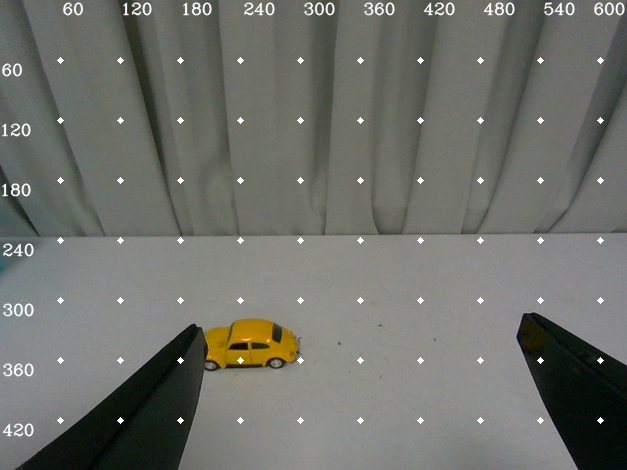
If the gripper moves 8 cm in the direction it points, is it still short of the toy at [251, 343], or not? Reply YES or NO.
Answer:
YES
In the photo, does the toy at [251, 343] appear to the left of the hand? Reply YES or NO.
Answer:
YES
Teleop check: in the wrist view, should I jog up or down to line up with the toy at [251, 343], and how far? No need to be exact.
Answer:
21 cm down.
